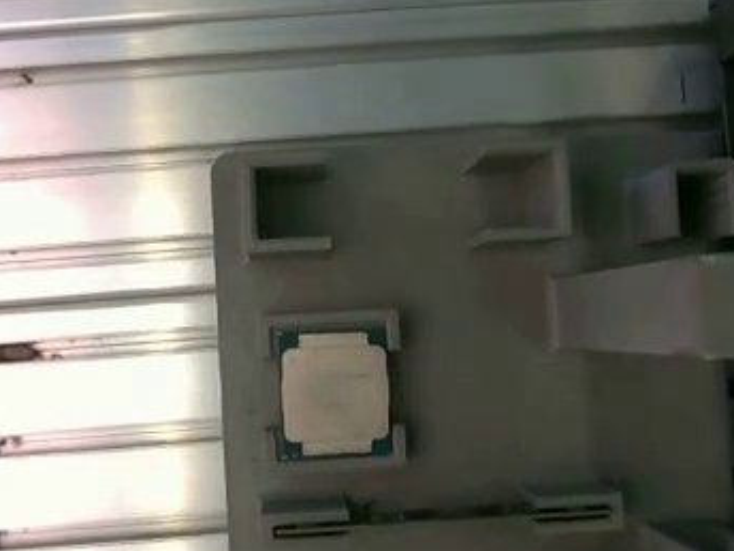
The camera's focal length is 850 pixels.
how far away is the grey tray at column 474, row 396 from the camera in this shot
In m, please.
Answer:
0.364
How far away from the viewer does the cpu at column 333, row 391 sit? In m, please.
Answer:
0.343
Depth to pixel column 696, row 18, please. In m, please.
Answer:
0.389
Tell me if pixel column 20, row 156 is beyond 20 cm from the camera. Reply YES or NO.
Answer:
YES.
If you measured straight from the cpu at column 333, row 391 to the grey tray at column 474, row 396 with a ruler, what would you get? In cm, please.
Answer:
6.3
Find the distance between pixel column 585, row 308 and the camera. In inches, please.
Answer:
13.1
